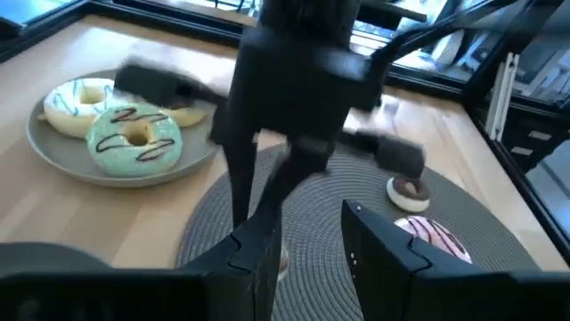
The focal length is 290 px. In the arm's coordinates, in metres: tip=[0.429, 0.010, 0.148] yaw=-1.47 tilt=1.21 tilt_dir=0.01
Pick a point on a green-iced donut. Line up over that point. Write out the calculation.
Green-iced donut: at (138, 142)
Where the gripper would land: below the image
Offset right in the image ≈ -0.137 m
Offset up in the image ≈ 0.160 m
Image right, in the arm's axes = (cos(yaw), sin(yaw)) = (cos(-1.47), sin(-1.47)) = (0.101, -0.995)
Image up, in the arm's axes = (-sin(yaw), cos(yaw)) = (0.995, 0.101)
Move = offset right * image right + offset up * image up = -0.137 * (0.101, -0.995) + 0.160 * (0.995, 0.101) = (0.145, 0.152) m
New position = tip + move = (0.429, 0.010) + (0.145, 0.152) = (0.574, 0.162) m
Length of the move = sqrt(0.145^2 + 0.152^2) = 0.210 m
Lined up before moving (within 0.02 m)? 0.210 >= 0.02, so no
